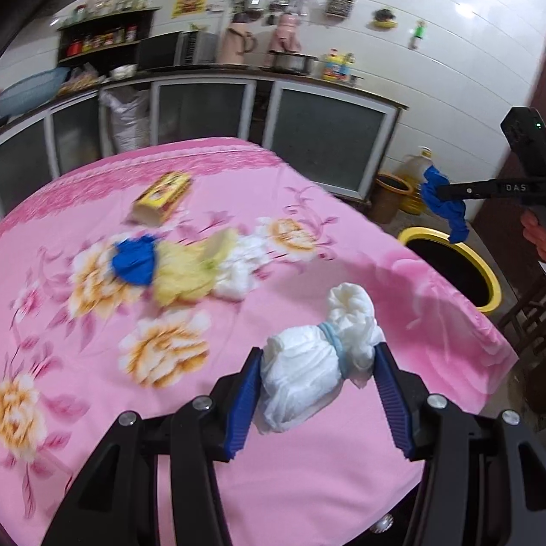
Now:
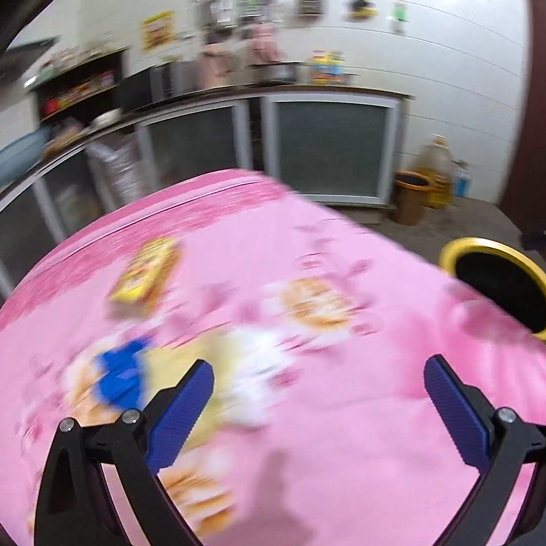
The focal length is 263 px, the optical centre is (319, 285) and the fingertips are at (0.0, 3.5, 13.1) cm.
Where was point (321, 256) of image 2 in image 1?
[302, 208]
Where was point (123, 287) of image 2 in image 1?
[148, 197]
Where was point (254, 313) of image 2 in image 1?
[246, 232]
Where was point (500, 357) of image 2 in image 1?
[429, 298]
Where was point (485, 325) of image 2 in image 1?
[422, 277]
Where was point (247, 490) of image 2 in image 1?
[220, 344]
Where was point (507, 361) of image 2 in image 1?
[435, 303]
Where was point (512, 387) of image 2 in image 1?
[437, 319]
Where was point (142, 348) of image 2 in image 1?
[155, 240]
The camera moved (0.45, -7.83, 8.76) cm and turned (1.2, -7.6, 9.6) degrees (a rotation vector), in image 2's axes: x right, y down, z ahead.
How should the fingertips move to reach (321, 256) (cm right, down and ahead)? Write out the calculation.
Same point in image 1: (302, 208)
Lens distortion: too large to triangulate
Estimated depth ≈ 33.6 cm
Right of the camera = (x - centre x) × depth / focal length = (321 - 319) × 33.6 / 263 = 0.3 cm
Down from the camera = (y - centre y) × depth / focal length = (256 - 285) × 33.6 / 263 = -3.7 cm
From the fingertips = (right, down, depth) - fingertips = (0.3, -3.7, 33.6) - (0.0, 3.5, 13.1) = (0.3, -7.2, 20.5) cm
Between the fingers? no
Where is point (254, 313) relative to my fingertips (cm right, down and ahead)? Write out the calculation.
Same point in image 1: (246, 232)
Lens distortion: small
Corrected for the turn = (246, 232) rotated by (-1.2, 7.6, -9.6) degrees = (275, 249)
Disparity in y = 249 - 313 = -64 px
Pixels from centre = 249 - 285 = -36 px
Depth = (focal length × move down - pixels from centre × move ahead) / disparity = (263 × (-7.83) - (-36) × 8.76) / (-64) = (-2059.29 - (-315.36)) / (-64) = -1743.93 / (-64) = 27.2 cm
Right of the camera = (x - centre x) × depth / focal length = (254 - 319) × 27.2 / 263 = -6.7 cm
Down from the camera = (y - centre y) × depth / focal length = (313 - 285) × 27.2 / 263 = 2.9 cm
From the fingertips = (right, down, depth) - fingertips = (-6.7, 2.9, 27.2) - (0.0, 3.5, 13.1) = (-6.7, -0.6, 14.1) cm
Between the fingers? no
